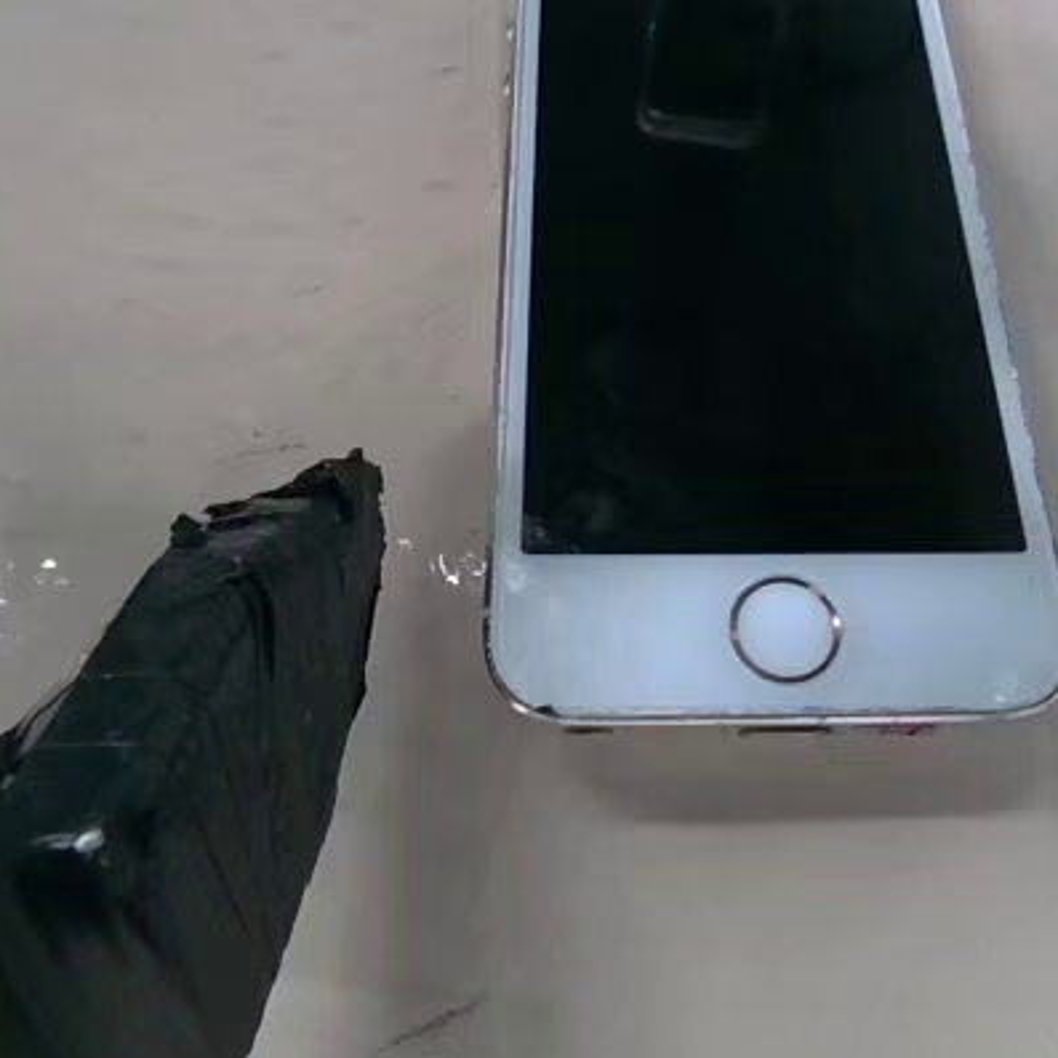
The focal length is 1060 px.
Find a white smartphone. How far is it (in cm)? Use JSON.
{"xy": [774, 518], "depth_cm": 10.3}
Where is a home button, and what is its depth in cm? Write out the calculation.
Position in the image: (784, 624)
Edges: (745, 589), (824, 668)
Span in the image = √((824 - 745)² + (668 - 589)²) = 112 px
True span ≈ 1.0 cm
Distance from the camera = focal length · true span / span in the image = 1060 · 1.0 / 112 = 9.5 cm
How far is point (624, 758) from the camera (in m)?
0.106
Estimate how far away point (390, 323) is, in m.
0.130
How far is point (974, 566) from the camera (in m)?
0.102
